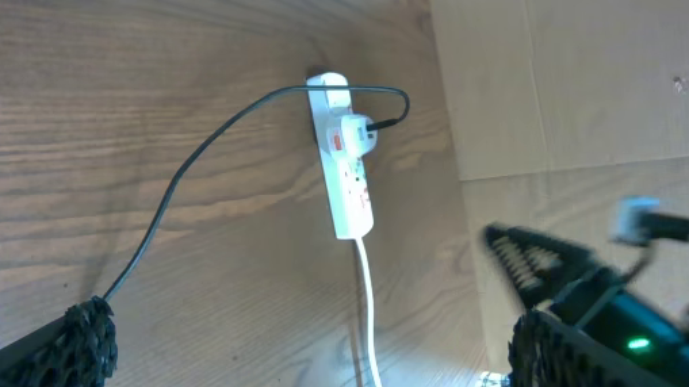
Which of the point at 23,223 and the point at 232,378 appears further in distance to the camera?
the point at 232,378

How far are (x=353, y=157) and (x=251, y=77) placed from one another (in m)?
0.164

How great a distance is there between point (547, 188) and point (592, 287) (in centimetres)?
50.3

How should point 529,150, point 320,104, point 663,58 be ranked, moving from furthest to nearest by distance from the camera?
1. point 529,150
2. point 663,58
3. point 320,104

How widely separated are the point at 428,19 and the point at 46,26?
2.349ft

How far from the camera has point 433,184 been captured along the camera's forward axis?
80.7 centimetres

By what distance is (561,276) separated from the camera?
13.86 inches

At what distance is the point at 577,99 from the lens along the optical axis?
0.769 meters

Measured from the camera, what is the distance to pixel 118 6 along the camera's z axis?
343mm

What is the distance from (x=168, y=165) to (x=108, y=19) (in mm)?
127

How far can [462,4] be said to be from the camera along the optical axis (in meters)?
0.845

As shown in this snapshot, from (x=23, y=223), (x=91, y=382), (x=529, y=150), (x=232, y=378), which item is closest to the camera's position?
(x=91, y=382)

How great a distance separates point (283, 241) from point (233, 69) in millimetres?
189

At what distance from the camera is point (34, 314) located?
0.914 ft

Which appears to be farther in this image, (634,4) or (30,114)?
(634,4)

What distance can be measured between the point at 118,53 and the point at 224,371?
0.958 feet

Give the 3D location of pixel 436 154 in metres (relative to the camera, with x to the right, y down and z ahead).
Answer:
(0.169, -0.073, 0.831)

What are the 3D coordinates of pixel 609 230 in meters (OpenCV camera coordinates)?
(0.453, 0.063, 0.781)

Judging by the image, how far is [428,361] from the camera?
2.388 ft

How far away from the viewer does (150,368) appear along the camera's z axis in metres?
0.343

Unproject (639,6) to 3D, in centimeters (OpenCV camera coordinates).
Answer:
(45.6, -29.1, 69.7)

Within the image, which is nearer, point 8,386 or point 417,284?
point 8,386

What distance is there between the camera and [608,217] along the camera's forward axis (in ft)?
2.554
